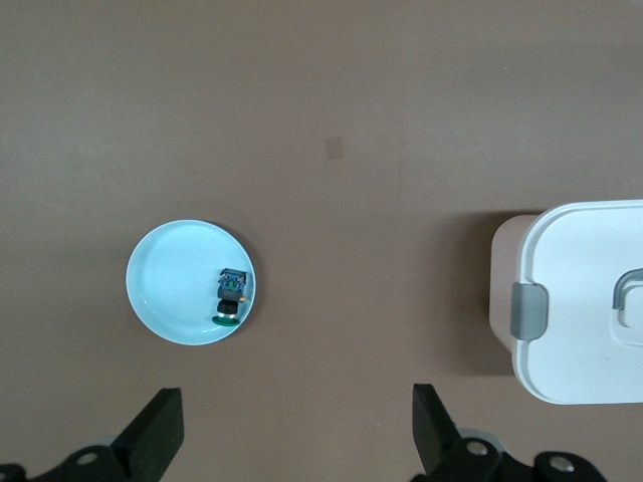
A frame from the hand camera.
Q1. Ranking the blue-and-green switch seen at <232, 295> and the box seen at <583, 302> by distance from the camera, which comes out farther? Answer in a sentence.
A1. The blue-and-green switch is further away.

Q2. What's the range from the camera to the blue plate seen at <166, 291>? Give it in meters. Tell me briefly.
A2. Roughly 0.574 m from the viewpoint.

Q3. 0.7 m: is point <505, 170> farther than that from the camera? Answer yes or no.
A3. No.

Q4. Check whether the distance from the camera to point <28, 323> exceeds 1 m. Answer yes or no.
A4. No.

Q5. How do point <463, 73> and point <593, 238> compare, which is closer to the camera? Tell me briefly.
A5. Point <593, 238>, by the look of it.

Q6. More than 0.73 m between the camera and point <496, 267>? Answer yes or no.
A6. No.

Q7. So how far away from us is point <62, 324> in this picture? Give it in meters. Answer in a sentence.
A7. Its depth is about 0.582 m.

